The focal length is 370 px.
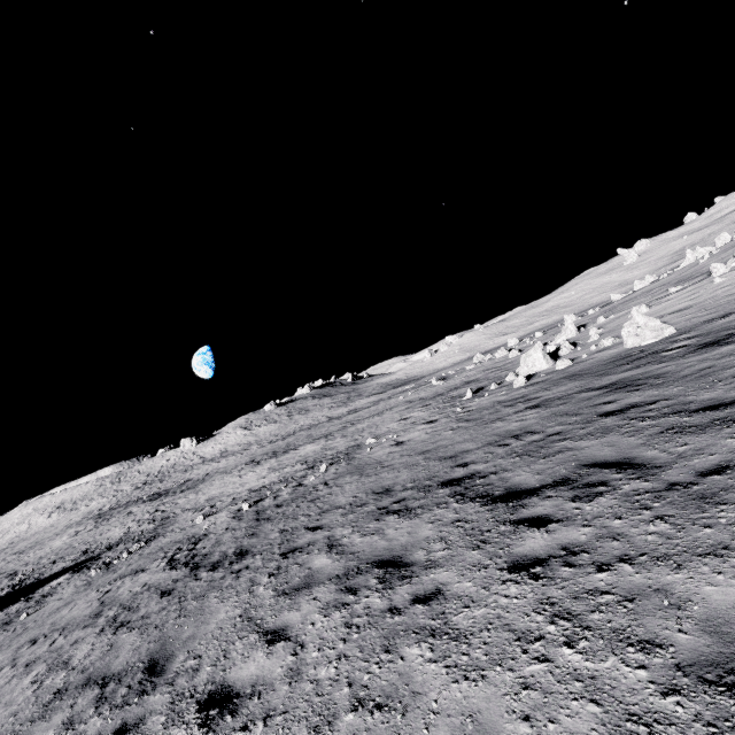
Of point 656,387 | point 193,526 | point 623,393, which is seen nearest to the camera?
point 656,387

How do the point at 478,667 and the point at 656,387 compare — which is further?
the point at 656,387

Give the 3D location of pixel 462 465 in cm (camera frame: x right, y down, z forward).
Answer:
(245, 254, 951)

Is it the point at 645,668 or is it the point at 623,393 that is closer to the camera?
the point at 645,668

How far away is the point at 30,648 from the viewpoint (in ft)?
31.8

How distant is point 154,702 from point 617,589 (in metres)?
5.96

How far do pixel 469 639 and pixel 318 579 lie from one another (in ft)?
11.4

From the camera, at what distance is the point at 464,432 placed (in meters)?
13.2

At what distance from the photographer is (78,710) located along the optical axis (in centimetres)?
556

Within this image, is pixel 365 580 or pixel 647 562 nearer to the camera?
pixel 647 562

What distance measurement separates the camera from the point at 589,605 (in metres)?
3.54

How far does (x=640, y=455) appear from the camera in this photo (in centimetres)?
609

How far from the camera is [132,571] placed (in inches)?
543

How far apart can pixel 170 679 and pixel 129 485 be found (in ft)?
245

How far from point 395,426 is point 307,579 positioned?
15.8m

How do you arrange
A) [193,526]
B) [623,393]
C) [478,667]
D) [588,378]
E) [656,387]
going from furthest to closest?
[193,526] > [588,378] > [623,393] > [656,387] > [478,667]

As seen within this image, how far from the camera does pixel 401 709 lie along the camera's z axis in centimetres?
329

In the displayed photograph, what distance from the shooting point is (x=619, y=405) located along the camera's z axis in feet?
29.4

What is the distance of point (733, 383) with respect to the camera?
24.4 ft

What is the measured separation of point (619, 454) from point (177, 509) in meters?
29.4

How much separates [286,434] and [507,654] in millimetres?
55419

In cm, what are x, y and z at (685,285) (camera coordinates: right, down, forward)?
(2121, -548, 2455)

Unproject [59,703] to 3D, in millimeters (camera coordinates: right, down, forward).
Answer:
(-5057, 5509, 6027)
